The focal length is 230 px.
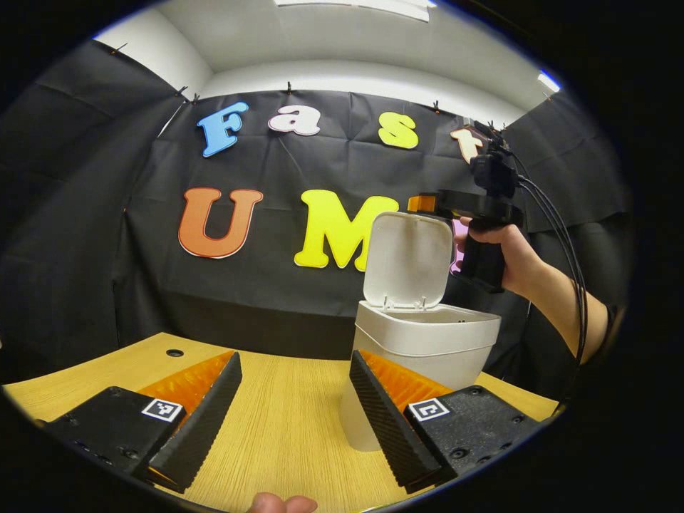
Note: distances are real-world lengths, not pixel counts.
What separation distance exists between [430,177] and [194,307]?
1052 mm

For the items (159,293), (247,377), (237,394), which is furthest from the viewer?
(159,293)

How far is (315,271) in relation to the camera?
70.7 cm

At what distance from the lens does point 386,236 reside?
0.416m

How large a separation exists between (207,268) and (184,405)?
67.7cm

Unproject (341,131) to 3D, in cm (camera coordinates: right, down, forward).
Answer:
(2.4, -59.7, 83.1)

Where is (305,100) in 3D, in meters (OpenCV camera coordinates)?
(-0.127, -0.840, 0.827)

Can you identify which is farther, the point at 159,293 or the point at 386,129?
the point at 386,129

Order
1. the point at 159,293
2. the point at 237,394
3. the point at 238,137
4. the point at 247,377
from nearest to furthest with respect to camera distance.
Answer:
the point at 237,394
the point at 247,377
the point at 159,293
the point at 238,137

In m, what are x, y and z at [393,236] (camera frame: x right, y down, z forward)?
(0.098, -0.041, 0.419)

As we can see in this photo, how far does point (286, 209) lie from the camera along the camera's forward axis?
0.736 meters

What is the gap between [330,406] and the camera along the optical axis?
0.383m

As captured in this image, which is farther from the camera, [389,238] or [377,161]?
[377,161]

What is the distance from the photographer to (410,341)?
22.5 cm

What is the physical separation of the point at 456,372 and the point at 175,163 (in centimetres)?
110.2

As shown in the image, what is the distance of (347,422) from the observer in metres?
0.297

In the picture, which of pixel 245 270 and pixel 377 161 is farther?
pixel 377 161

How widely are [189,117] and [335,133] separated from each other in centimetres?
71.7

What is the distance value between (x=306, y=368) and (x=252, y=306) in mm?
264

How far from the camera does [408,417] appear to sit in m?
0.067

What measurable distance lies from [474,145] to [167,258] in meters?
1.440

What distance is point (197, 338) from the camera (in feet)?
1.940

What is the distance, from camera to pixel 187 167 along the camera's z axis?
68.2 cm
